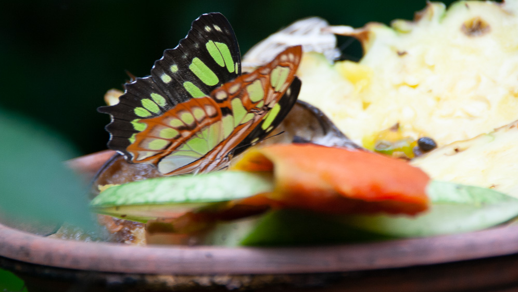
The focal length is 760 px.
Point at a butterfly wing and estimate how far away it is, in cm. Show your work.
Location: (219, 120)
Edges: (133, 161), (299, 62)
Size in the image = √((299 − 133)² + (161 − 62)²) = 193 px
Actual size ≈ 5.6 cm
Depth = focal length × actual size ÷ size in the image = 760 × 5.6 ÷ 193 = 22.1 cm
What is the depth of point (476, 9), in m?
0.258
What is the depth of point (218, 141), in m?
0.228
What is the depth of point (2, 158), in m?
0.111
